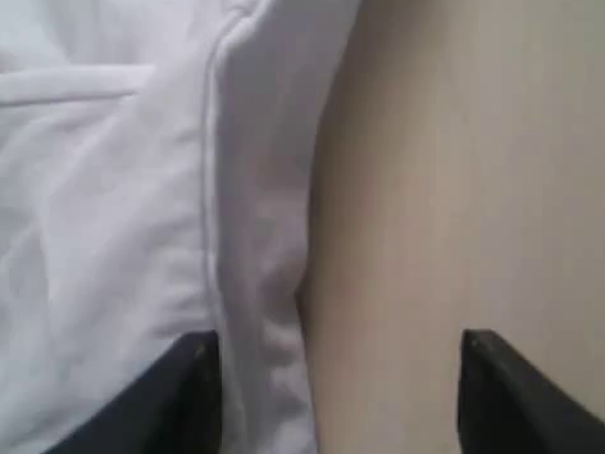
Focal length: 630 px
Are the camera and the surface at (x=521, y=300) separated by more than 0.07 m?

yes

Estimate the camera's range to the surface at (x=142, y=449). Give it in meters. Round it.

approx. 0.08 m

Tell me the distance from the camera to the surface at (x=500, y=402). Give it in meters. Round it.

approx. 0.09 m

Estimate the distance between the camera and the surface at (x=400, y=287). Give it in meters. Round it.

approx. 0.15 m

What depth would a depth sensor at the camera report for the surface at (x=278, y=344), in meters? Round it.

approx. 0.14 m

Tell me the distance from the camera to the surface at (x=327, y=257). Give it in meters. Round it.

approx. 0.16 m

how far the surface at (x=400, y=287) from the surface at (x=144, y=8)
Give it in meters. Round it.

approx. 0.09 m

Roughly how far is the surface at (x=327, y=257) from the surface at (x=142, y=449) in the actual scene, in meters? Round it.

approx. 0.08 m

